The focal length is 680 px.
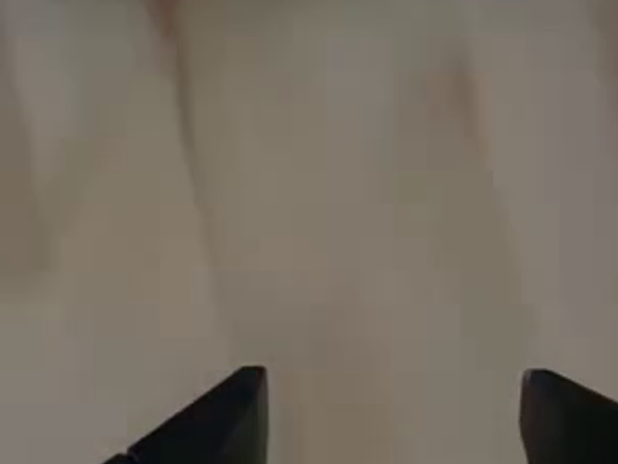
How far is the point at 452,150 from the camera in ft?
0.723

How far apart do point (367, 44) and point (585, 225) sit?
0.093 m

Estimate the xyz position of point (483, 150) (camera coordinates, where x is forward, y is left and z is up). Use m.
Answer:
(0.220, -0.057, 0.026)

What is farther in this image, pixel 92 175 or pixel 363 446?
pixel 92 175

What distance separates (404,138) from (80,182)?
0.348 feet

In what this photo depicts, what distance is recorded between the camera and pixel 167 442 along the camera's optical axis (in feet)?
0.250

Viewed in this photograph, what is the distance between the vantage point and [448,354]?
207mm

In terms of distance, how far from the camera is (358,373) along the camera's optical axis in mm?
207

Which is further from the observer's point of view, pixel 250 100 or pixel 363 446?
pixel 250 100

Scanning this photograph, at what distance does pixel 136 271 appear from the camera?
0.708 feet

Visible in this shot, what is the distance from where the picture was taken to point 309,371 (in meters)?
0.207

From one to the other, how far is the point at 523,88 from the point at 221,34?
102mm

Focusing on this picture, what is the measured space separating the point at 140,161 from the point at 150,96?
22mm

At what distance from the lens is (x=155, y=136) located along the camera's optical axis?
8.84 inches

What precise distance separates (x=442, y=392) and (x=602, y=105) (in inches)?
4.26

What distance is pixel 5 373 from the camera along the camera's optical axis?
0.691 feet

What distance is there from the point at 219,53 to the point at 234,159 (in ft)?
0.121

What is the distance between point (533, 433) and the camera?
9.7 centimetres

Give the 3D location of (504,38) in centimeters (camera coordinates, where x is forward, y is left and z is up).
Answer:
(22.8, -6.5, 6.4)

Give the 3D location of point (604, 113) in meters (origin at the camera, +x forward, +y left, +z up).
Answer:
(0.221, -0.097, 0.039)

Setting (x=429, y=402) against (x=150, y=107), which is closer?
(x=429, y=402)
